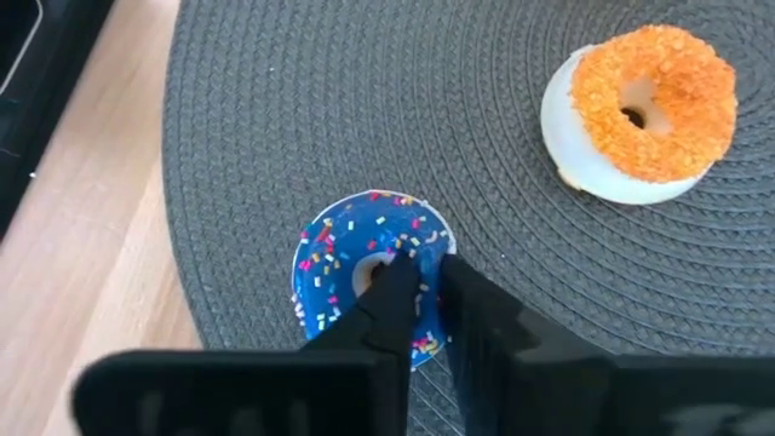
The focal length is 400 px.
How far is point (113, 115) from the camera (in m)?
0.145
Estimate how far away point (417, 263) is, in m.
0.103
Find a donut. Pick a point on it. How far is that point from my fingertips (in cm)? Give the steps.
Where the fingertips would meet: at (425, 285), depth ≈ 10.9 cm
Donut: at (638, 104), depth ≈ 10.1 cm
Ahead = object depth - fingertip depth = 10.1 - 10.9 = -0.8 cm
Right of the fingertips ≈ 5.5 cm
Down from the fingertips ≈ -4.8 cm
Distance = sqrt(ahead^2 + right^2 + down^2) = sqrt((-0.8)^2 + 5.5^2 + (-4.8)^2) = 7.3 cm
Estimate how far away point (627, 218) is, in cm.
11.9
